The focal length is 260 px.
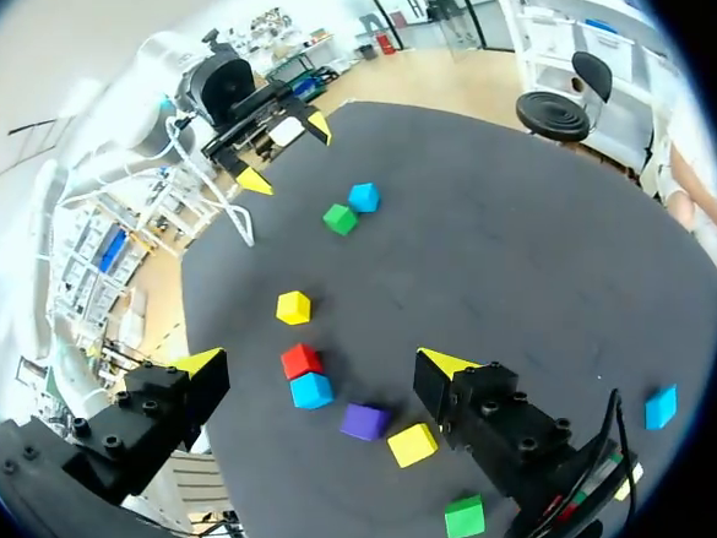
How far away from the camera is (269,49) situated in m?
2.870

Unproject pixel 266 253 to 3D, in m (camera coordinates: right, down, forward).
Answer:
(-0.159, -0.028, 0.431)

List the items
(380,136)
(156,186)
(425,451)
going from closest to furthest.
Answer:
(425,451)
(380,136)
(156,186)

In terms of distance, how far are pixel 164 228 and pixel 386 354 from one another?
421.6 centimetres

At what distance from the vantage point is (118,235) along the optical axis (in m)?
2.845

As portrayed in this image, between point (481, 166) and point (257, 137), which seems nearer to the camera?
point (481, 166)

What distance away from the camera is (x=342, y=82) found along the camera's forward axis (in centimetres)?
315.1

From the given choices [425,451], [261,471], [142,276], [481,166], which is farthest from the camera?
[142,276]

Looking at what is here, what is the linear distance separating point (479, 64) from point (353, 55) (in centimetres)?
268.4

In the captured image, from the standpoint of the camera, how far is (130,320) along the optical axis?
202.3 cm

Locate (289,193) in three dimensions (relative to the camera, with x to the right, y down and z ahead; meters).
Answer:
(-0.138, -0.156, 0.501)

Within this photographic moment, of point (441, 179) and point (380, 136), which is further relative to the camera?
point (380, 136)

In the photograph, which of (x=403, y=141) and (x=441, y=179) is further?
(x=403, y=141)

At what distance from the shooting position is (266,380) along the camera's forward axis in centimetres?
29.6

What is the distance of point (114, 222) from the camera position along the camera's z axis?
2720 millimetres

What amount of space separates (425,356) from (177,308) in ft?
8.417

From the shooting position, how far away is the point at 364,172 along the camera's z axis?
428mm

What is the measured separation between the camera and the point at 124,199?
2.746 metres

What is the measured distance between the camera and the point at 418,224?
0.322m

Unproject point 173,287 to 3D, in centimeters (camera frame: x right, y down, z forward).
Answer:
(-192.5, 21.0, 221.1)

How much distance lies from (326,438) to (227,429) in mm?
160

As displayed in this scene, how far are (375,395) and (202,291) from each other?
418mm

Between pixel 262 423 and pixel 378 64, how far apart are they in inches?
172.92
